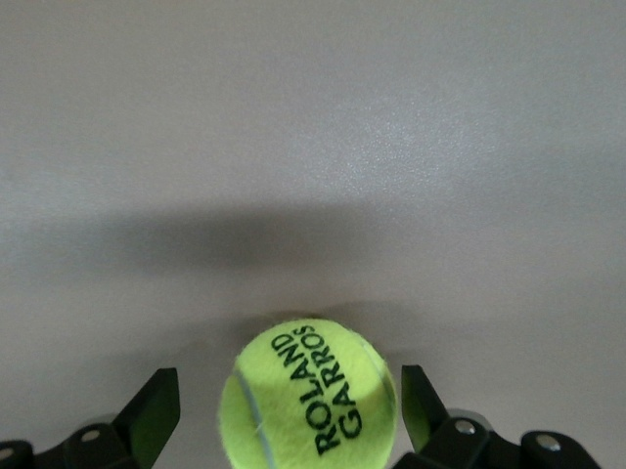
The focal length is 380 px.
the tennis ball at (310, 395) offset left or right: 0.9 cm to the right
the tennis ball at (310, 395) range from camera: 12.3 cm
